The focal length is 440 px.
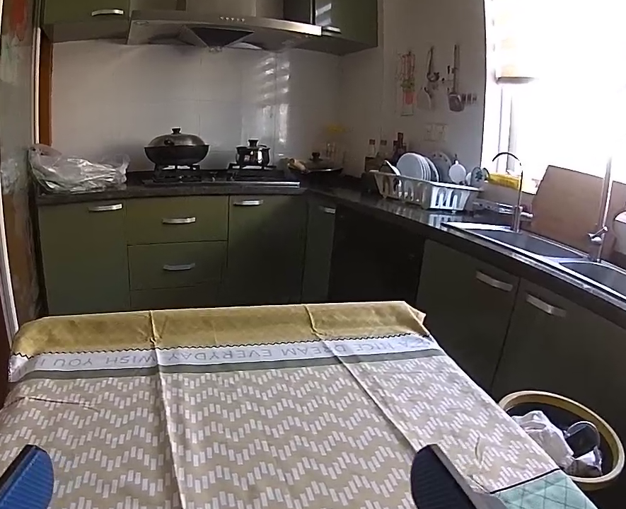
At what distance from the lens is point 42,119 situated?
1.845 metres

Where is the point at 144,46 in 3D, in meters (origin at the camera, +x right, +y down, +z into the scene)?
(-0.865, -1.205, 2.117)

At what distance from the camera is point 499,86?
1.766m

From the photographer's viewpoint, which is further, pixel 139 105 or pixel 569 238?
pixel 139 105

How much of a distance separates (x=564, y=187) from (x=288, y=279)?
1.400 metres

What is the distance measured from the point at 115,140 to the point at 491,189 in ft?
6.249

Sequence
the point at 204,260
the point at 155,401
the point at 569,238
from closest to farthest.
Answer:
the point at 155,401 < the point at 569,238 < the point at 204,260

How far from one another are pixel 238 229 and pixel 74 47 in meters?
1.393

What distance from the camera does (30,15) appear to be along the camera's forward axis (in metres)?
1.444

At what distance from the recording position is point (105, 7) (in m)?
1.662

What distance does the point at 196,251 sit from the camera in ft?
6.524

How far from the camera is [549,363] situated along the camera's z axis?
0.927m

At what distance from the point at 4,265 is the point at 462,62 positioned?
2.054m

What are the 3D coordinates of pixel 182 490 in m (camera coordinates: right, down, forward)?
(-0.107, 0.200, 0.320)

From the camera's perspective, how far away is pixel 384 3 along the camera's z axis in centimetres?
222.2

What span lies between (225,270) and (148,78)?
118.4cm

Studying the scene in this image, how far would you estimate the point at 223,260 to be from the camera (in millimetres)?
2056

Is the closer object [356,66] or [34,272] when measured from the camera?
[34,272]

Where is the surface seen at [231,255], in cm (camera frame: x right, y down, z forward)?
(-38.7, 0.4, 206.4)

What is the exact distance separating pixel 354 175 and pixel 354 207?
748mm

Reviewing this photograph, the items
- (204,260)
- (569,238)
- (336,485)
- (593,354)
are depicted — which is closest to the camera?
(336,485)

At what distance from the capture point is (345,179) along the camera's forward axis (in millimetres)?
2421

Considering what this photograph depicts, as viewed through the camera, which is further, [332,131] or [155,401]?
[332,131]
